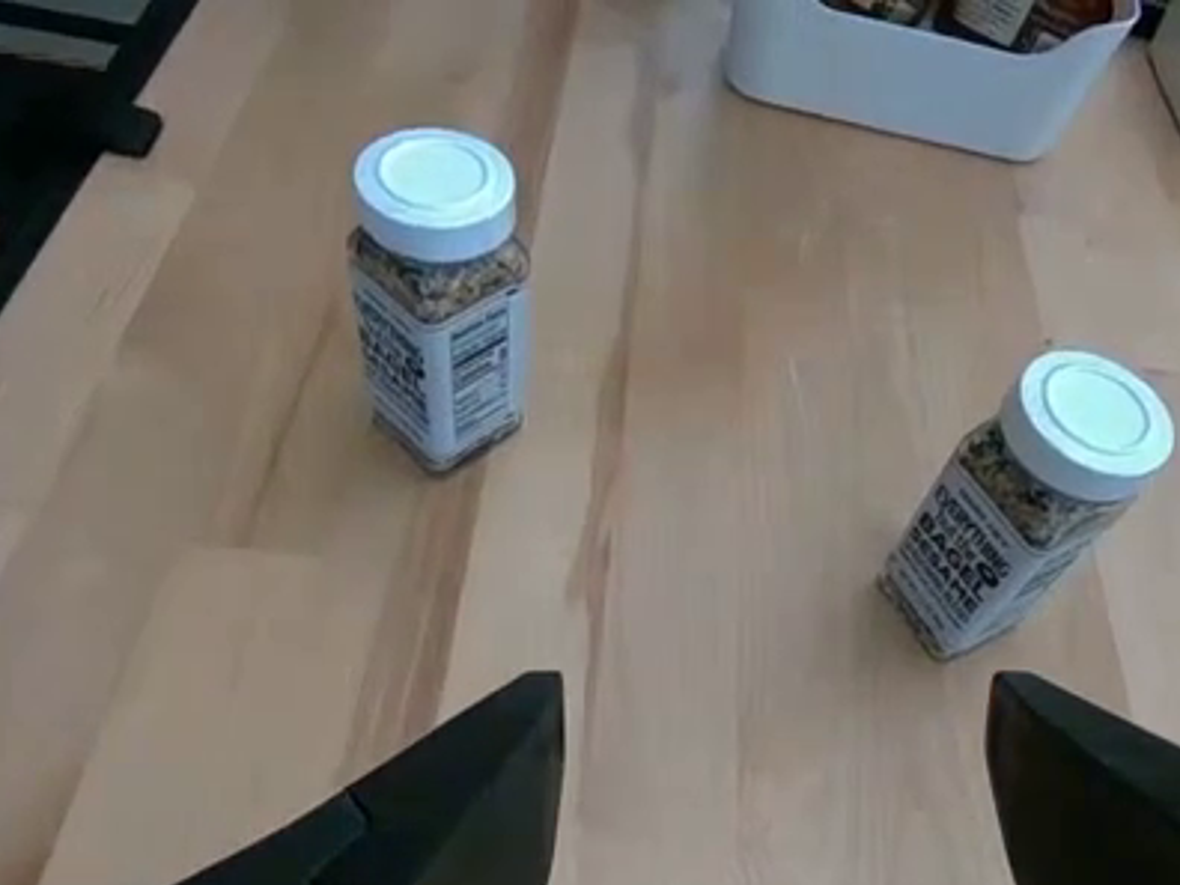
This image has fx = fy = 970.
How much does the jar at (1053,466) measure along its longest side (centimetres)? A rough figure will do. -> 11 cm
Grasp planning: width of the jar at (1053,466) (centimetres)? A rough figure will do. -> 5 cm
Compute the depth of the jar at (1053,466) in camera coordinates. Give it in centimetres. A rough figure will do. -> 26 cm
